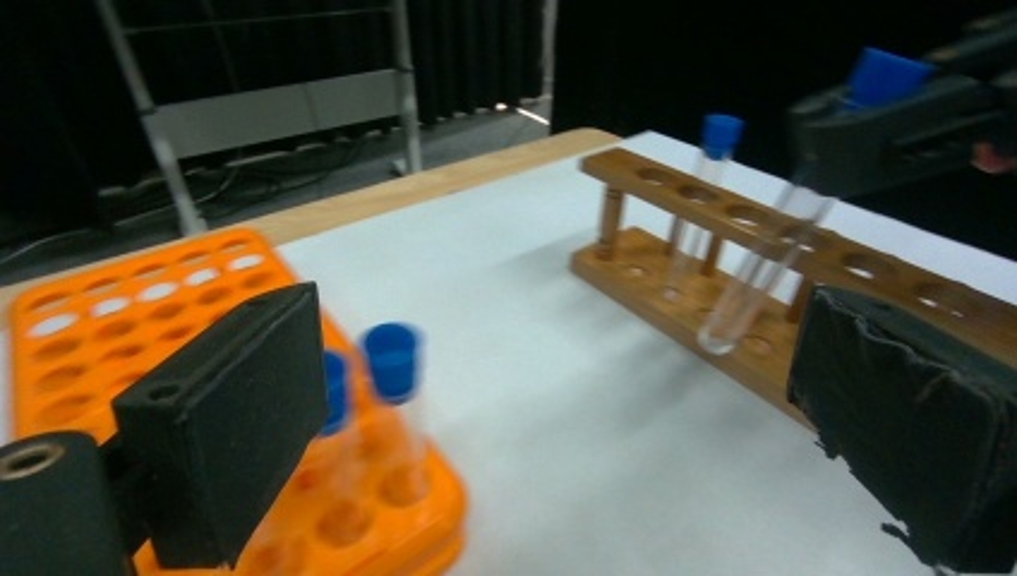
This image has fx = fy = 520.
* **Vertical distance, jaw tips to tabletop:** 13.9 centimeters
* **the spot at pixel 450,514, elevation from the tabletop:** 4.6 centimeters
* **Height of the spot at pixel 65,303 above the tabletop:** 4.8 centimeters
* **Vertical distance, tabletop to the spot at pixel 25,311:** 4.9 centimeters
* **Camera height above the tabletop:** 21.2 centimeters
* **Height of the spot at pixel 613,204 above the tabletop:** 5.8 centimeters
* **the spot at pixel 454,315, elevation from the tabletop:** 0.0 centimeters
